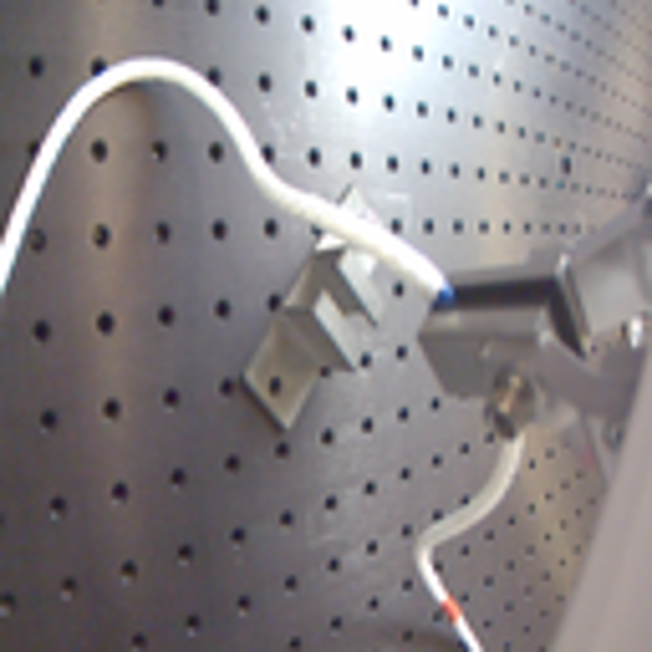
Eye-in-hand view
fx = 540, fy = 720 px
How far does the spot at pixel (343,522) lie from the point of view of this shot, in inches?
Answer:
Maybe 10.0 in.
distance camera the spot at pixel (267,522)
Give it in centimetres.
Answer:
Estimated at 22.8 cm.
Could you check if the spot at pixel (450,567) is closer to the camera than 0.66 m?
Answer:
yes
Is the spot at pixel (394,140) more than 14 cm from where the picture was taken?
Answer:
yes
